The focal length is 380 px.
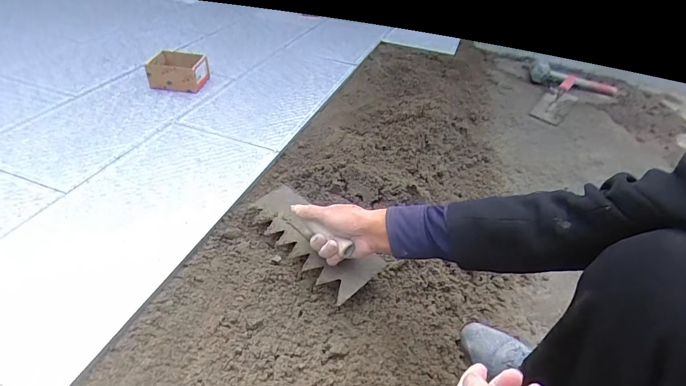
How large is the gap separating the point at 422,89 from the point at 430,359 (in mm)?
913

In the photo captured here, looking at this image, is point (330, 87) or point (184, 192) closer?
point (184, 192)

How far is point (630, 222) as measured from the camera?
1.015ft

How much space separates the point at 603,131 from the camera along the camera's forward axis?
4.237 feet

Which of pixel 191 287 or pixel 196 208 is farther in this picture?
pixel 196 208

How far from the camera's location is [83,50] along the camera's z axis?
3.896ft

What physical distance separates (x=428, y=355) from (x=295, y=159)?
1.720 feet

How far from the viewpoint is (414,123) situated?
1025mm

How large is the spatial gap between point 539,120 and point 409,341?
41.94 inches

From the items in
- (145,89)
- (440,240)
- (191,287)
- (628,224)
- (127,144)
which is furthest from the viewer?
(145,89)

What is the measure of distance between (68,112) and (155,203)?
454 millimetres

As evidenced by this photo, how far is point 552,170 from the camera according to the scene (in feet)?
3.66

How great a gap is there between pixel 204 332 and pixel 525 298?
2.061 ft

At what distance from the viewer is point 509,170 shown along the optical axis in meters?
1.10

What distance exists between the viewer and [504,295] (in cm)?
78.2

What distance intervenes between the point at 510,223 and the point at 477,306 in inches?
14.38

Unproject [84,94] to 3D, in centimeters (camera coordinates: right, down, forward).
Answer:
(-69.7, -26.6, 101.4)

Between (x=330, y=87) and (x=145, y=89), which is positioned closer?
(x=145, y=89)

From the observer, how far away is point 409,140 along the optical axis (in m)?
0.99

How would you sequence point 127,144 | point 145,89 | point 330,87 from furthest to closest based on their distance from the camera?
point 330,87 → point 145,89 → point 127,144

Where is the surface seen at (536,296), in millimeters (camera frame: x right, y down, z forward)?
(408, 218, 791)

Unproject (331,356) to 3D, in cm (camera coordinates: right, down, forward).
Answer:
(-1.7, 23.2, 53.5)

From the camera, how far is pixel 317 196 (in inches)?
31.70
